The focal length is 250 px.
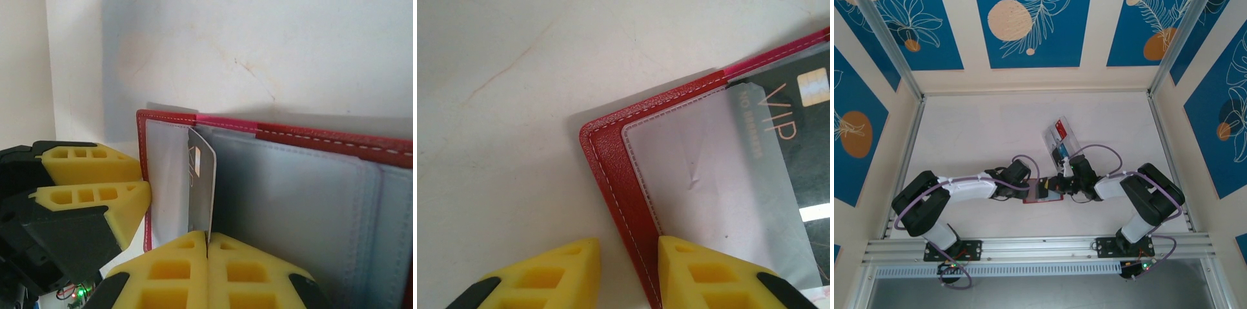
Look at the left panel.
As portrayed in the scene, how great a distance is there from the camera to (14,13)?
0.502 meters

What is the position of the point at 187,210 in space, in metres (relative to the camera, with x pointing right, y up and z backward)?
(-0.009, -0.029, -0.130)

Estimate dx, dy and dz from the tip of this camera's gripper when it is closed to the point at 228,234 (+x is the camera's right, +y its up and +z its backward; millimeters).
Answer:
(8, -1, -14)

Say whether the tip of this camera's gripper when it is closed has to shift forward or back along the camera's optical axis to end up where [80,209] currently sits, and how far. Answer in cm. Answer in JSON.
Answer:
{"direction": "forward", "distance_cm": 3.5}

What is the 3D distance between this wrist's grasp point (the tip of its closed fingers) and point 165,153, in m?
0.066

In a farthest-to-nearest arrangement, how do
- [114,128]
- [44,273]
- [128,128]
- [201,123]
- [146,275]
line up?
[114,128] → [128,128] → [44,273] → [201,123] → [146,275]

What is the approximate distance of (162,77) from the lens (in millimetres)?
148

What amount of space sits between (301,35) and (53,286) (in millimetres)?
179

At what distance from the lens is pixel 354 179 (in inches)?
2.67

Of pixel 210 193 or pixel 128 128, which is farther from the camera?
pixel 128 128

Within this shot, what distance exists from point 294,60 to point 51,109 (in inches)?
24.25

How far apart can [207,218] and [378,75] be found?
67mm

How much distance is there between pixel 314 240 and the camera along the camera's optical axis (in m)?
0.079

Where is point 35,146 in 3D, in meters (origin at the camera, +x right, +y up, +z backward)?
(-0.112, 0.005, -0.166)

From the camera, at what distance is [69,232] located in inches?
4.97

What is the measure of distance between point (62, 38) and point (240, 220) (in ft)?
1.428

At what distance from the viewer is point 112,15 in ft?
0.677

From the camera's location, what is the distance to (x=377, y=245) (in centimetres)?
6.5

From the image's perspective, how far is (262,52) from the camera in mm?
89

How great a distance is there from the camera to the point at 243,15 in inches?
3.71

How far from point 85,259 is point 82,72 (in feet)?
0.811

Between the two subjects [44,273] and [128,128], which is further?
[128,128]

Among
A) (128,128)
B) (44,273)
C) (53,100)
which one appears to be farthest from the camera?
(53,100)

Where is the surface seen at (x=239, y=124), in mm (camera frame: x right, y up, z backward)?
(13, 11, -99)

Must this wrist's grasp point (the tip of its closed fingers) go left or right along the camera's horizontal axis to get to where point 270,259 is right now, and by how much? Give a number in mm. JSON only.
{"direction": "right", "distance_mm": 17}

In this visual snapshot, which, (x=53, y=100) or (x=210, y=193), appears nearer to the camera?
(x=210, y=193)

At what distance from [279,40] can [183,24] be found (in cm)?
6.2
